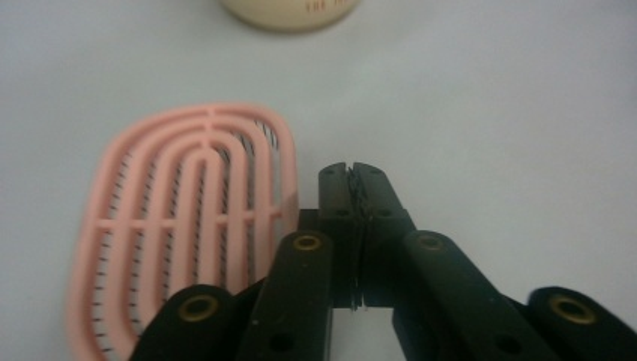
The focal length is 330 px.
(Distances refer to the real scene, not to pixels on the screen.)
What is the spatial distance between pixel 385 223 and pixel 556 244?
140mm

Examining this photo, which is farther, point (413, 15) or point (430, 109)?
point (413, 15)

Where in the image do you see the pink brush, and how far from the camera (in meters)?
[181, 218], 0.115 meters

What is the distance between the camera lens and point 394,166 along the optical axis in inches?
7.36

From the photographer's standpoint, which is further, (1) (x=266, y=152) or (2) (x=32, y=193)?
(2) (x=32, y=193)

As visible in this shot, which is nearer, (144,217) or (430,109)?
(144,217)

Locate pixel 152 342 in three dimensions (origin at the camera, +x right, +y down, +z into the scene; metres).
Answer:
(-0.027, 0.026, 0.053)

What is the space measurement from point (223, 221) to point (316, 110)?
111 millimetres

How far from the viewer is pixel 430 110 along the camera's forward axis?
209mm

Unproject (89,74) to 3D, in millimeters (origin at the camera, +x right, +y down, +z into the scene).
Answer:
(-154, -71, 217)

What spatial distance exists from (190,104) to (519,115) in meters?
0.21

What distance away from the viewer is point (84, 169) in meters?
0.18

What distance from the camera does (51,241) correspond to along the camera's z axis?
0.524 ft

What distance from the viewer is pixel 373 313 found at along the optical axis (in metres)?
0.15

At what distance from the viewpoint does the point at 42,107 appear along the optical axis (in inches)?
7.95

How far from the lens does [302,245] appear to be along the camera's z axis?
0.233 ft

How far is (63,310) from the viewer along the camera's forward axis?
144 millimetres

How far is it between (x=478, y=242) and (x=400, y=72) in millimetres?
125
